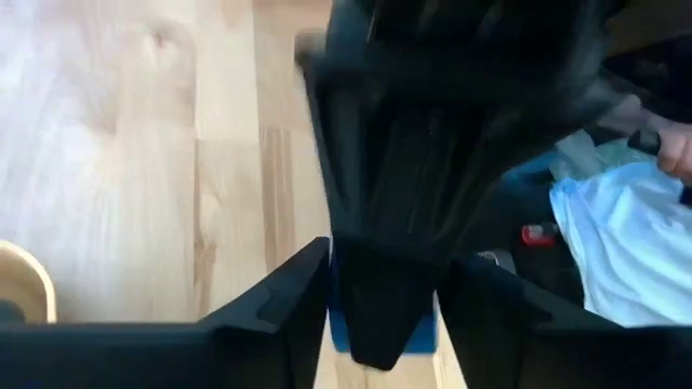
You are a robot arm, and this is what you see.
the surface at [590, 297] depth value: 69cm
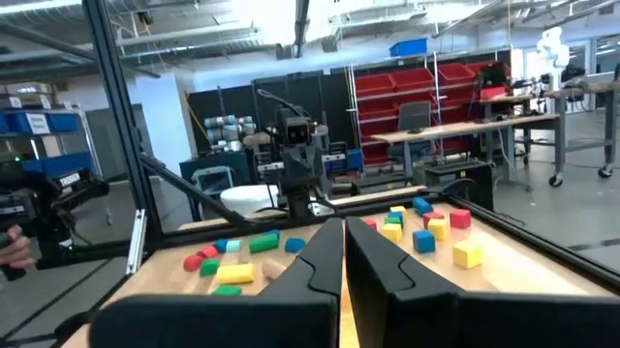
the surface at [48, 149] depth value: 329cm
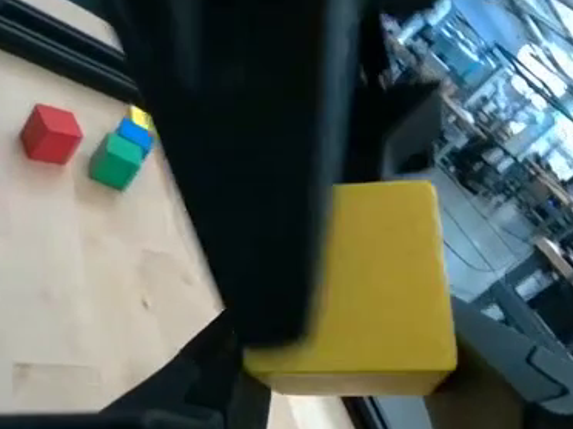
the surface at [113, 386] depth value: 28cm
